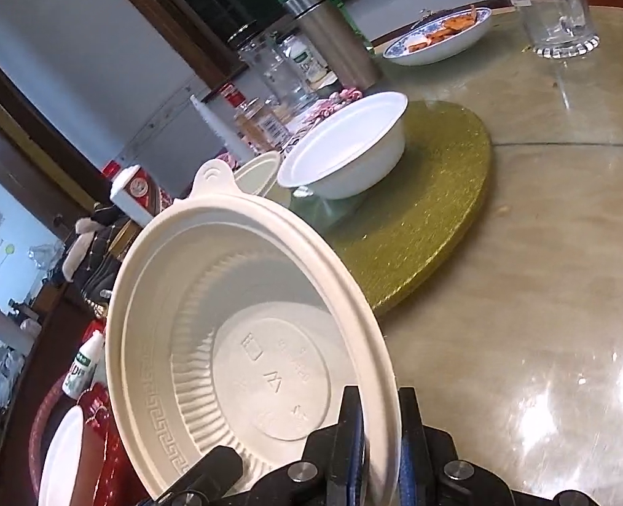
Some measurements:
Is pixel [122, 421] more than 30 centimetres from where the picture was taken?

no

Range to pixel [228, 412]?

17.1 centimetres

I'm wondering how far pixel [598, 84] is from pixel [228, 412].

41.0 centimetres

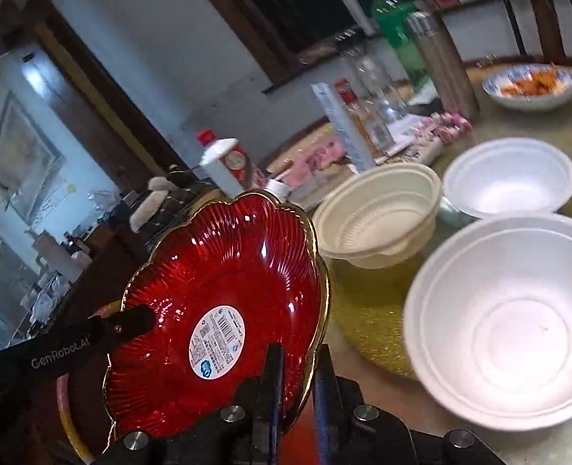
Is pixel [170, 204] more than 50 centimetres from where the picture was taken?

yes

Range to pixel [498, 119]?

40.3 centimetres

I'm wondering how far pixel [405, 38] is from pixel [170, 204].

65.2 centimetres

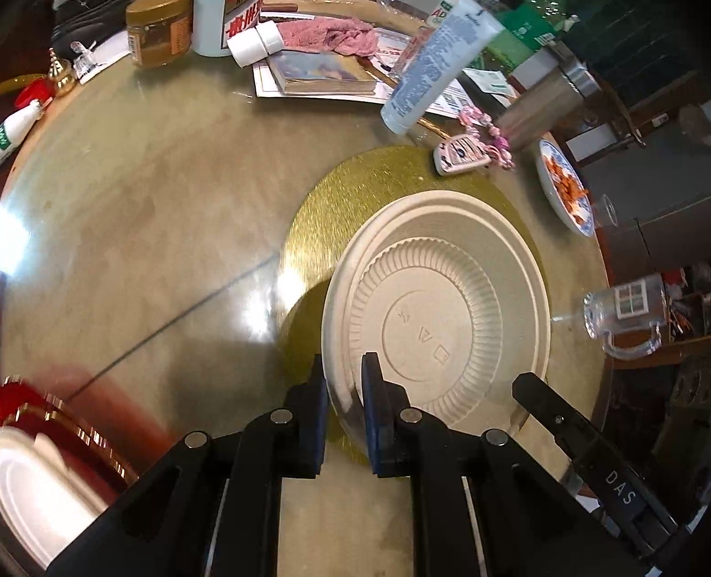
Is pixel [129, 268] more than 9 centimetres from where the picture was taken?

yes

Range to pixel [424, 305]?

16.7 centimetres

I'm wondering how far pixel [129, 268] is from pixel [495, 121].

47.3 centimetres

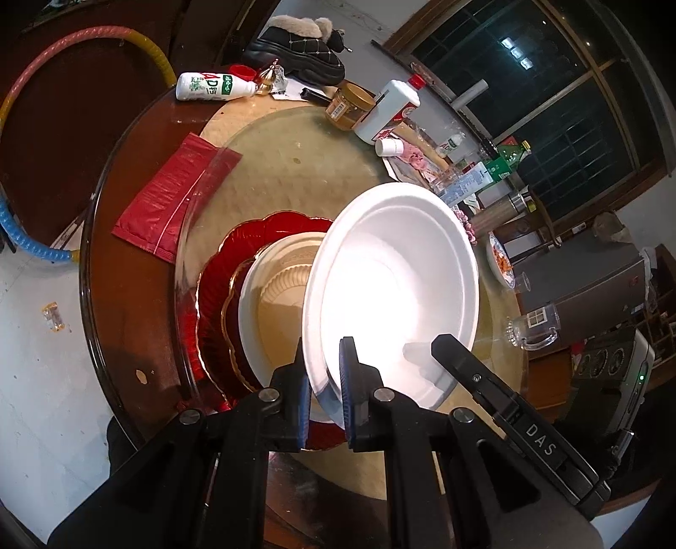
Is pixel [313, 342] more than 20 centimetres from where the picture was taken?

no

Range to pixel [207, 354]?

14.8 centimetres

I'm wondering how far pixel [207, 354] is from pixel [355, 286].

10.2 centimetres

